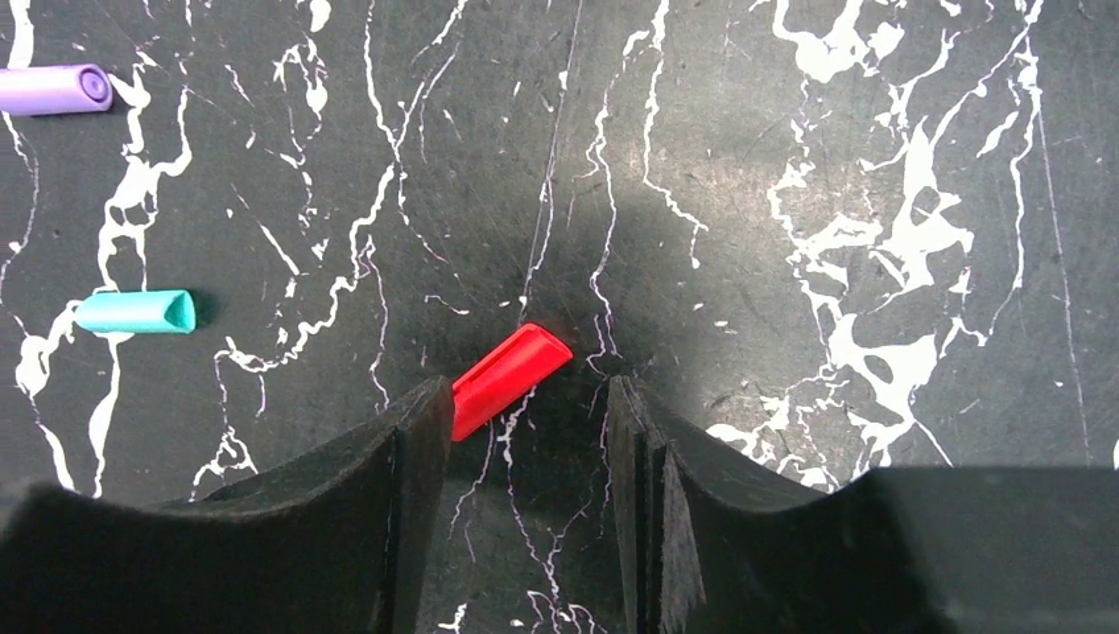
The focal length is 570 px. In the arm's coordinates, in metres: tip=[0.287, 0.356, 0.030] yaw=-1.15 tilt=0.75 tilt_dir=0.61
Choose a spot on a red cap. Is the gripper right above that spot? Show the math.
Red cap: pixel (512, 374)
Spot straight below the gripper: (533, 382)
Error right in the picture ≈ -0.006 m
Error up in the picture ≈ 0.002 m
Picture right, in the arm's axes = (cos(yaw), sin(yaw)) = (cos(-1.15), sin(-1.15)) = (0.408, -0.913)
Picture up, in the arm's axes = (-sin(yaw), cos(yaw)) = (0.913, 0.408)
Move = error right · picture right + error up · picture up = -0.006 · (0.408, -0.913) + 0.002 · (0.913, 0.408) = (-0.001, 0.006) m
New position = tip + move = (0.287, 0.356) + (-0.001, 0.006) = (0.286, 0.362) m
Distance to move = √((-0.001)² + 0.006²) = 0.006 m
Lined up (within 0.02 m)? 0.006 < 0.02, so yes
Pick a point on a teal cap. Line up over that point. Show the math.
Teal cap: pixel (135, 313)
Spot straight below the gripper: (533, 382)
Error right in the picture ≈ -0.117 m
Error up in the picture ≈ 0.017 m
Picture right, in the arm's axes = (cos(yaw), sin(yaw)) = (cos(-1.15), sin(-1.15)) = (0.408, -0.913)
Picture up, in the arm's axes = (-sin(yaw), cos(yaw)) = (0.913, 0.408)
Move = error right · picture right + error up · picture up = -0.117 · (0.408, -0.913) + 0.017 · (0.913, 0.408) = (-0.032, 0.114) m
New position = tip + move = (0.287, 0.356) + (-0.032, 0.114) = (0.255, 0.470) m
Distance to move = √((-0.032)² + 0.114²) = 0.118 m
Lined up before moving (within 0.02 m)? 0.118 ≥ 0.02, so no
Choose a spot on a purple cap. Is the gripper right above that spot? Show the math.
Purple cap: pixel (53, 89)
Spot straight below the gripper: (533, 382)
Error right in the picture ≈ -0.134 m
Error up in the picture ≈ 0.080 m
Picture right, in the arm's axes = (cos(yaw), sin(yaw)) = (cos(-1.15), sin(-1.15)) = (0.408, -0.913)
Picture up, in the arm's axes = (-sin(yaw), cos(yaw)) = (0.913, 0.408)
Move = error right · picture right + error up · picture up = -0.134 · (0.408, -0.913) + 0.080 · (0.913, 0.408) = (0.018, 0.155) m
New position = tip + move = (0.287, 0.356) + (0.018, 0.155) = (0.305, 0.511) m
Distance to move = √(0.018² + 0.155²) = 0.156 m
Lined up (within 0.02 m)? 0.156 ≥ 0.02, so no
